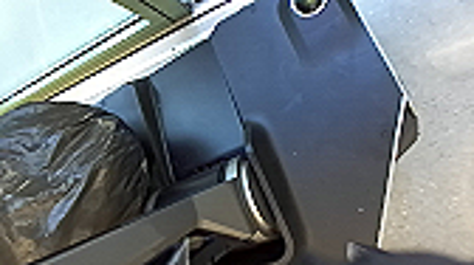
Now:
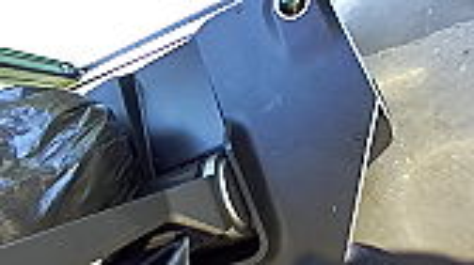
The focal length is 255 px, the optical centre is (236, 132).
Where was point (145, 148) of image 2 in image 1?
[162, 153]
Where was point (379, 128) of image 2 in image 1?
[405, 125]
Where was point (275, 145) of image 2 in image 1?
[296, 145]
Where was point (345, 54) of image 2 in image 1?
[368, 50]
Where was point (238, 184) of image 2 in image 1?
[261, 186]
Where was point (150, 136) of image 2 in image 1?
[167, 141]
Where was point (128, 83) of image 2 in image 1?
[143, 87]
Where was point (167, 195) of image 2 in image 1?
[194, 201]
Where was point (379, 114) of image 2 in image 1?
[405, 110]
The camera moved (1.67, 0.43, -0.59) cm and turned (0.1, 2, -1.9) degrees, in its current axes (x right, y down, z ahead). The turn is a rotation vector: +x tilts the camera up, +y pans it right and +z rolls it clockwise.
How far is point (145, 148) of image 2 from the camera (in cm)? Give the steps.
Match in image 1: (162, 153)
Lens distortion: small
Corrected for the turn = (162, 153) rotated by (-0.1, -2, 1.9) degrees = (152, 151)
Parallax in x = 152 - 145 = 7 px, too small to triangulate
Estimated depth: about 51.3 cm
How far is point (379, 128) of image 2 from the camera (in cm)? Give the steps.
Match in image 1: (405, 125)
Lens distortion: small
Corrected for the turn = (405, 125) rotated by (-0.1, -2, 1.9) degrees = (393, 131)
Parallax in x = 393 - 379 = 14 px
Pixels from centre = 393 - 236 = 157 px
Depth = (focal length * move right - pixels from centre * move ahead) / parallax = (255 * 1.67 - 157 * (-0.59)) / 14 = (425.85 - (-92.63)) / 14 = 518.48 / 14 = 37.0 cm
